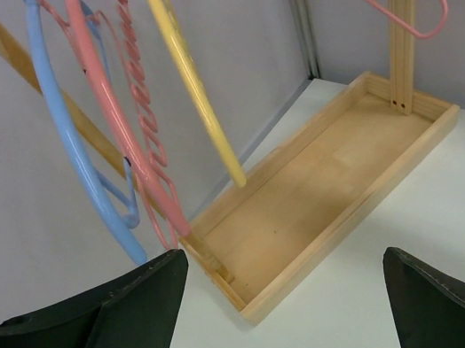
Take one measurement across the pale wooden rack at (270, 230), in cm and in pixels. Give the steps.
Physical span ~ 55.2 cm
Edges: (216, 283), (413, 85)
Span in the image = sqrt((413 - 216)**2 + (283 - 85)**2) = 279 px
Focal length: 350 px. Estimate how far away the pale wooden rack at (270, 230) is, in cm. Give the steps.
Depth = focal length * physical span / span in the image = 350 * 55.2 / 279 = 69.2 cm
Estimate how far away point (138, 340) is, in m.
0.104
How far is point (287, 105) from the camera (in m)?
0.888
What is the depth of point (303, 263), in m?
0.584
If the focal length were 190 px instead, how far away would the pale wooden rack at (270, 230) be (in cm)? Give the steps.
Depth = focal length * physical span / span in the image = 190 * 55.2 / 279 = 37.6 cm
